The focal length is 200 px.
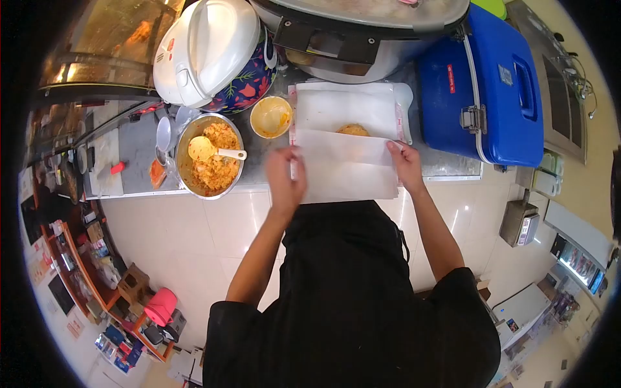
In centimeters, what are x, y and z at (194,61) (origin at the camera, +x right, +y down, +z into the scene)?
(-22.6, -22.9, 23.1)

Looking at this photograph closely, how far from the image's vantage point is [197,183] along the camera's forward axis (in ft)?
1.497

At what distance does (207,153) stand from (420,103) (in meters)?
0.593

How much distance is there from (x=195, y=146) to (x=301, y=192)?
334mm

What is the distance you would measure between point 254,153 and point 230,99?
0.180 metres

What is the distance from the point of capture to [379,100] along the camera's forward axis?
0.461 meters

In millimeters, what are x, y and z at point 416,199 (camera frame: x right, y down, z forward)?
(214, 13, 433)

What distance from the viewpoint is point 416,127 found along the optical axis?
19.35 inches

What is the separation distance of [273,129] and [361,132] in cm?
21.4

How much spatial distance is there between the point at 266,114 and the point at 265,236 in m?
0.287

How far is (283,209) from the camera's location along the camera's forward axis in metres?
0.390

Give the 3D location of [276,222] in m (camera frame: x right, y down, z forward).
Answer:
(-0.100, 0.056, 0.394)

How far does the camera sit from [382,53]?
32.9cm

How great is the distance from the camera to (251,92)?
37.3cm

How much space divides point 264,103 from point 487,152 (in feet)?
1.583

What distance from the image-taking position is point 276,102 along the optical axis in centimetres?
44.9

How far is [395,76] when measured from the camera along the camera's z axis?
0.451 m

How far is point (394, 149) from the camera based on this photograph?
16.93 inches
